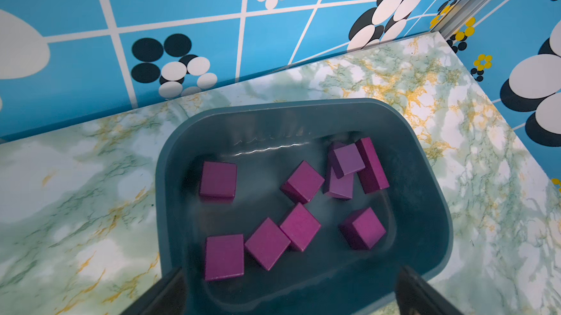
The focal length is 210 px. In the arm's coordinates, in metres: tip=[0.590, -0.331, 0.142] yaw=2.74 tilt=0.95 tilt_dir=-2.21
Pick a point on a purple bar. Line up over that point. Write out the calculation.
Purple bar: at (268, 242)
Spot straight below the gripper: (247, 271)
Gap right in the picture ≈ 0.013 m
Gap up in the picture ≈ 0.021 m
Picture right, in the arm's axes = (cos(yaw), sin(yaw)) = (cos(2.74), sin(2.74)) = (-0.920, 0.391)
Picture up, in the arm's axes = (-sin(yaw), cos(yaw)) = (-0.391, -0.920)
Move = gap right * picture right + gap up * picture up = 0.013 * (-0.920, 0.391) + 0.021 * (-0.391, -0.920) = (-0.020, -0.014) m
Goal = tip + move = (0.590, -0.331) + (-0.020, -0.014) = (0.570, -0.345) m
Length of the move = sqrt((-0.020)^2 + (-0.014)^2) = 0.024 m
Already lined up (within 0.02 m)? 0.024 >= 0.02, so no
